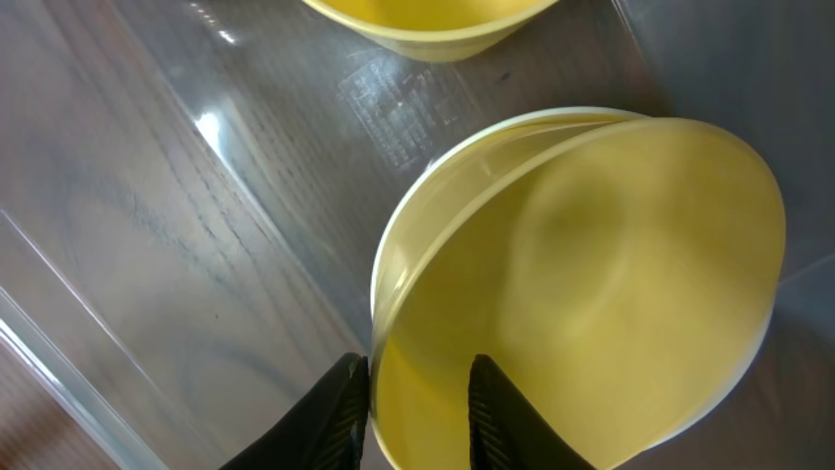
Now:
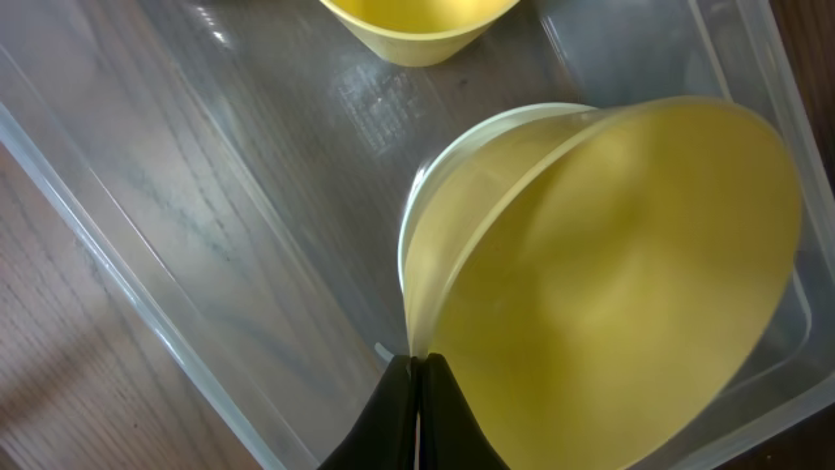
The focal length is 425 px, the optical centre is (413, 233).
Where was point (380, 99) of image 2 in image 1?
[400, 104]
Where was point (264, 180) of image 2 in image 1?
[268, 204]
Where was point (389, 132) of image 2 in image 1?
[413, 143]
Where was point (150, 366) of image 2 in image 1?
[159, 405]
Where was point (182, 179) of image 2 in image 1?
[177, 205]
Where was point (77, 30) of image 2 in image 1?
[50, 38]
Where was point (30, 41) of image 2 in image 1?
[1, 53]
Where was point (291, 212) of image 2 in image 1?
[301, 240]
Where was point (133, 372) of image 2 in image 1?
[142, 412]
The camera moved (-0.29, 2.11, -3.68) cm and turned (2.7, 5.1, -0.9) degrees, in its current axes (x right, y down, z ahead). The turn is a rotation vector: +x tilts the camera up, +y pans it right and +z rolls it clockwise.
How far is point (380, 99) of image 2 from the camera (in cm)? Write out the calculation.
In image 1: (400, 104)
Lens distortion: small
Without the rotation = (400, 104) rotated by (-2.7, -5.1, 0.9) degrees = (364, 124)
Shift in y = 124 - 99 = 25 px
Pixels from centre = 124 - 233 = -109 px
Depth = (focal length * move down - pixels from centre * move ahead) / shift = (425 * 2.11 - (-109) * (-3.68)) / 25 = (896.75 - 401.12) / 25 = 495.63 / 25 = 19.8 cm
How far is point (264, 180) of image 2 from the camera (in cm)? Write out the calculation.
In image 1: (268, 204)
Lens distortion: small
Without the rotation = (268, 204) rotated by (-2.7, -5.1, 0.9) degrees = (225, 221)
Shift in y = 221 - 180 = 41 px
Pixels from centre = 221 - 233 = -12 px
Depth = (focal length * move down - pixels from centre * move ahead) / shift = (425 * 2.11 - (-12) * (-3.68)) / 41 = (896.75 - 44.16) / 41 = 852.59 / 41 = 20.8 cm
